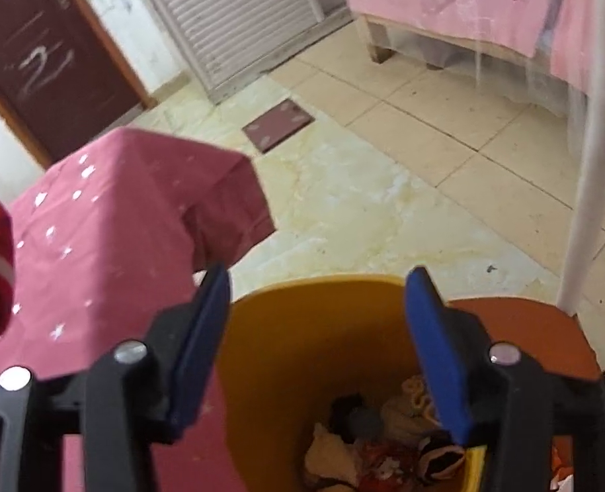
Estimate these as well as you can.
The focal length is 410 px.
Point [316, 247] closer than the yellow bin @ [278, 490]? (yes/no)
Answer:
no
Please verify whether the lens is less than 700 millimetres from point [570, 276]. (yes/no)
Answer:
yes
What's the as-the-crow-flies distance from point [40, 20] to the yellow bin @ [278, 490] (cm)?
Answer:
262.7 centimetres
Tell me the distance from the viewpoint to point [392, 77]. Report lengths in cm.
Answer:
154.7 centimetres
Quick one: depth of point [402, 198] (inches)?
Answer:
45.9 inches
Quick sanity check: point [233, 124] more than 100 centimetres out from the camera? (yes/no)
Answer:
yes
